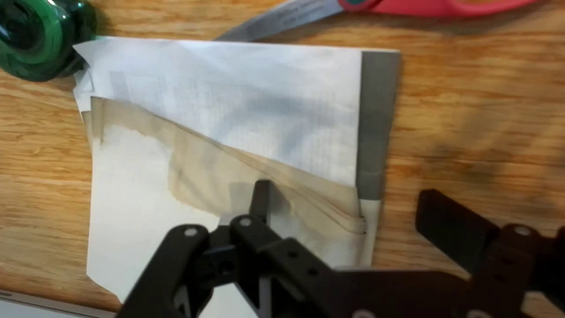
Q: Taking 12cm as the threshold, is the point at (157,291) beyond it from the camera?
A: no
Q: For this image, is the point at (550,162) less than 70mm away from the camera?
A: no
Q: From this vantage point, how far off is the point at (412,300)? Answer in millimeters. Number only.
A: 85
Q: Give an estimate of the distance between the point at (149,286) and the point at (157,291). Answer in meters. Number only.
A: 0.003
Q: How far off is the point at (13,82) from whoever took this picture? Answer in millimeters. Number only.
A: 182
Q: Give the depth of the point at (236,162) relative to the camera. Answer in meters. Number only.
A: 0.167
